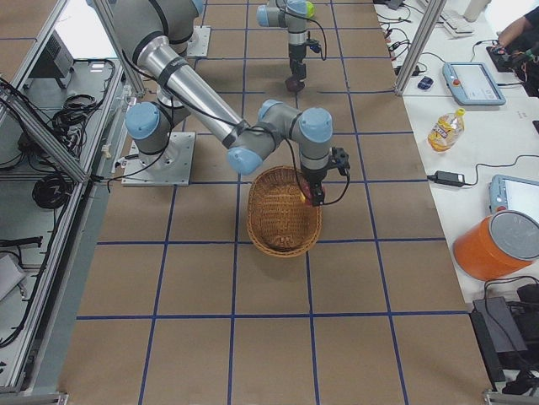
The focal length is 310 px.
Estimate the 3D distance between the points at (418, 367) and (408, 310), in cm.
15.5
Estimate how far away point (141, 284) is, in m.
0.99
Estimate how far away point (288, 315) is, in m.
0.95
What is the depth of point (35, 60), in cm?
153.9
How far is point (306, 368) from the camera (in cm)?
87.3
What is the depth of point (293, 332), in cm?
92.1
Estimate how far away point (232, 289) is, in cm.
98.3
